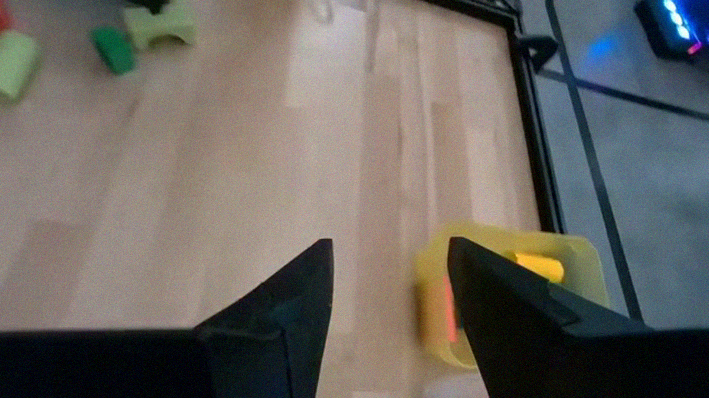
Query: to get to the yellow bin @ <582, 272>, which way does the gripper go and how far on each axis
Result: 23.3 centimetres to the right, 15.1 centimetres down, 23.7 centimetres forward.
